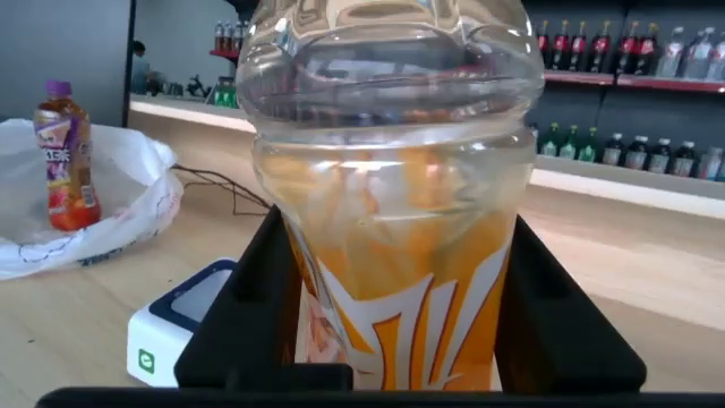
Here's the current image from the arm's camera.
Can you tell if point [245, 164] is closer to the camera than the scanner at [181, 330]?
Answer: no
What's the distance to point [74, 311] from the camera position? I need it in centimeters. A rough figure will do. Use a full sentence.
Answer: Point [74, 311] lies at roughly 39 cm from the camera.
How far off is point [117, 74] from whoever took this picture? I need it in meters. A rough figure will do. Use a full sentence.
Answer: Point [117, 74] has a depth from the camera of 0.74 m.
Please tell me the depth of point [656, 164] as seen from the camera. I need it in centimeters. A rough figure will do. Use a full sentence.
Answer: From where the picture was taken, point [656, 164] is about 145 cm away.
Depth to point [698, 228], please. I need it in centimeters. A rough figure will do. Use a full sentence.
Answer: Point [698, 228] is at a depth of 43 cm.
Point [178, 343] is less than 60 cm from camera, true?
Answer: yes
